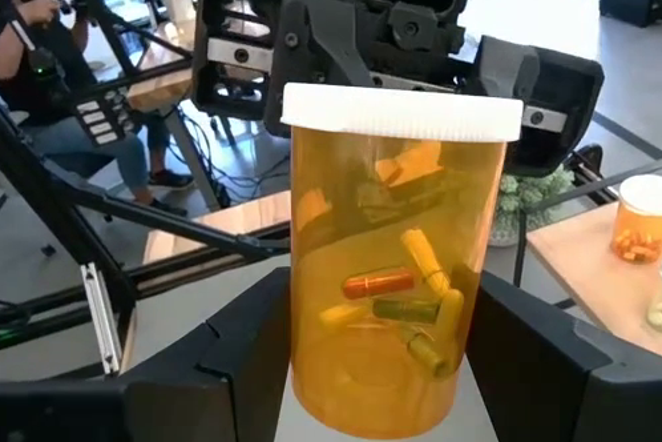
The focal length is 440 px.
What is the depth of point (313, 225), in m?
0.08
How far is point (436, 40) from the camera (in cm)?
19.3
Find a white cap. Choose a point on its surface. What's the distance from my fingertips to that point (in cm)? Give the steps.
Where the fingertips would meet: at (386, 290), depth ≈ 10.9 cm
White cap: at (451, 117), depth ≈ 7.1 cm
Ahead = object depth − fingertip depth = 7.1 − 10.9 = -3.8 cm
Right of the fingertips ≈ 0.7 cm
Down from the fingertips ≈ -3.4 cm
Distance = √(ahead² + right² + down²) = √((-3.8)² + 0.7² + (-3.4)²) = 5.1 cm
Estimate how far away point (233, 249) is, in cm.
67.6
